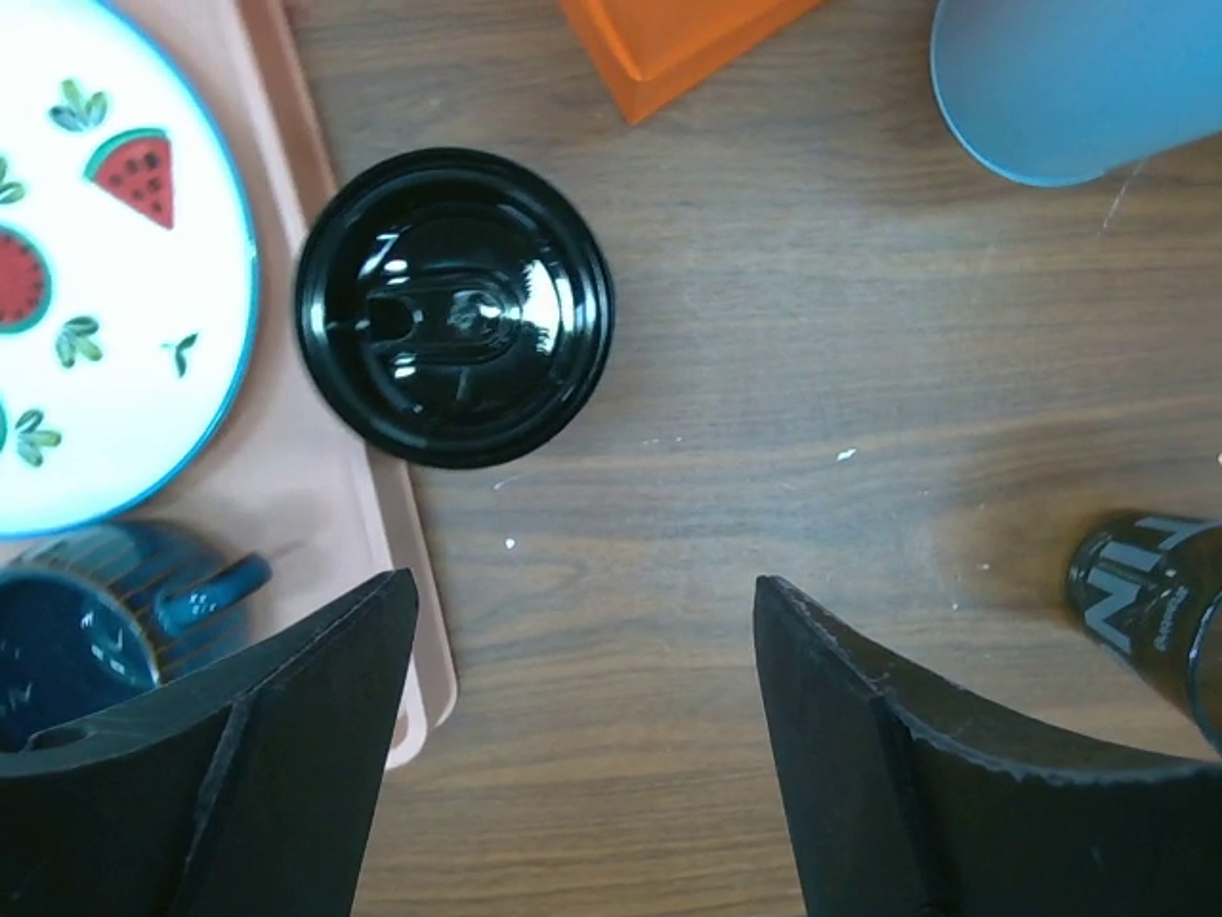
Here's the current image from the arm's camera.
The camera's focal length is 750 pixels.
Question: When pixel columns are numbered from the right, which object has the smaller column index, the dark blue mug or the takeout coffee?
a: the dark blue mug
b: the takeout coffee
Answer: b: the takeout coffee

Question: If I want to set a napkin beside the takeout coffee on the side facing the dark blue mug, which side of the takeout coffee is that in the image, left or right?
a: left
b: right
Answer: a: left

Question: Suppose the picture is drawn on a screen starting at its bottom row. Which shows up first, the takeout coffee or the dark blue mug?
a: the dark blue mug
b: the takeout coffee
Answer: a: the dark blue mug

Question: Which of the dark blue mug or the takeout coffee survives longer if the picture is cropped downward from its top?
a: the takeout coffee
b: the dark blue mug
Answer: b: the dark blue mug

